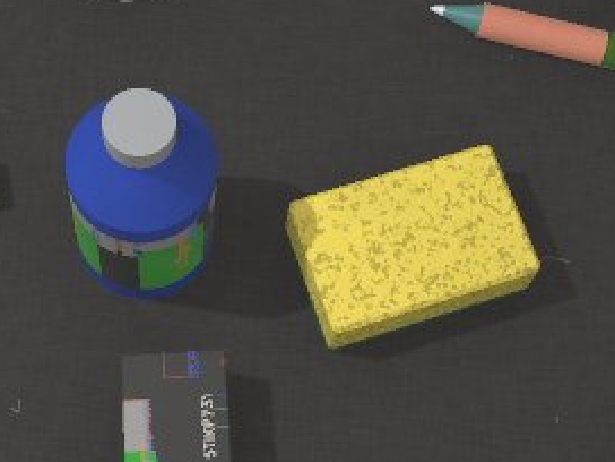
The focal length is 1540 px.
Query: How distant is point 186,449 from the sponge near 410,247? Report lengths in centimetres. Write numbers in words.
Result: Fourteen centimetres
Query: Can you tell how far the marker near 539,32 is from the camera? Report lengths in centimetres. Write numbers in words.
Result: Seventy-eight centimetres
Query: Could you work out the distance between the marker near 539,32 and point 582,395? Report lengths in centimetres. Write numbers in words.
Result: Eighteen centimetres
Query: Guess how far the sponge near 410,247 is from the lens. Report lengths in centimetres. Write numbers in words.
Result: Seventy-two centimetres
